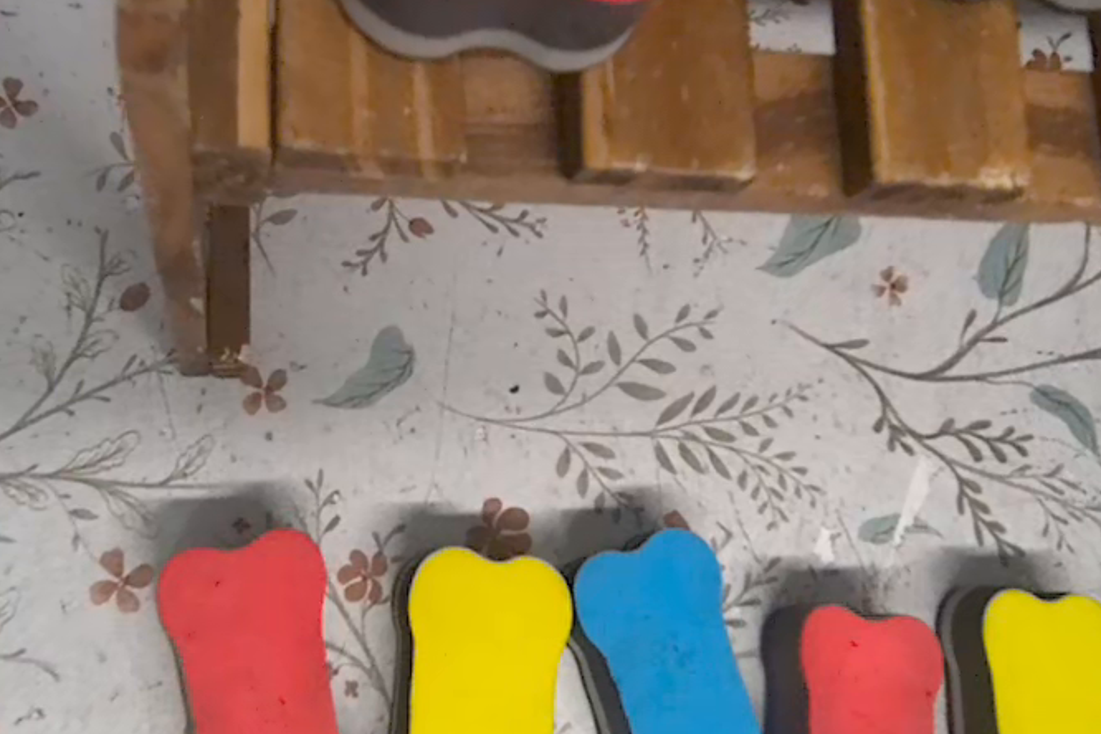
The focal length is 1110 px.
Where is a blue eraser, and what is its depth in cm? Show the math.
Position in the image: (647, 595)
Endpoints: (607, 726), (744, 681)
Size in pixels = √((744 − 607)² + (726 − 681)²) = 144 px
True size ≈ 3.5 cm
Depth = focal length × true size ÷ size in pixels = 1110 × 3.5 ÷ 144 = 27.0 cm
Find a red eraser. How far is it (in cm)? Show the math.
Position in the image: (238, 602)
Endpoints: (192, 725), (330, 700)
Size in pixels = √((330 − 192)² + (725 − 700)²) = 140 px
True size ≈ 3.0 cm
Depth = focal length × true size ÷ size in pixels = 1110 × 3.0 ÷ 140 = 23.8 cm
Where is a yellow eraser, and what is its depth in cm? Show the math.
Position in the image: (491, 610)
Endpoints: (405, 721), (552, 732)
Size in pixels = √((552 − 405)² + (732 − 721)²) = 147 px
True size ≈ 3.4 cm
Depth = focal length × true size ÷ size in pixels = 1110 × 3.4 ÷ 147 = 25.7 cm
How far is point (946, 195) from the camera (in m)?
0.152
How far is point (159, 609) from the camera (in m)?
0.263
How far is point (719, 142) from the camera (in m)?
0.143
